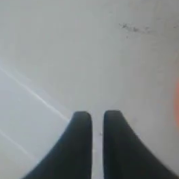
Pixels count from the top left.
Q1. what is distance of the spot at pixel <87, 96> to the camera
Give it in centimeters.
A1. That's 22.6 centimeters.

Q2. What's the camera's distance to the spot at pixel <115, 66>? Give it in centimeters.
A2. I'd say 21.3 centimeters.

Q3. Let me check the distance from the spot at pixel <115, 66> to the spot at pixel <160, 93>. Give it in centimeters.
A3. Approximately 3.3 centimeters.

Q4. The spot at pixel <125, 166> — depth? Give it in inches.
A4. It's 3.4 inches away.

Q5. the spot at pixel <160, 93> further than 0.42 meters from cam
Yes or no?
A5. No.

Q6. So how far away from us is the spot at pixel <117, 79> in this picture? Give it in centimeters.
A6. About 21.4 centimeters.

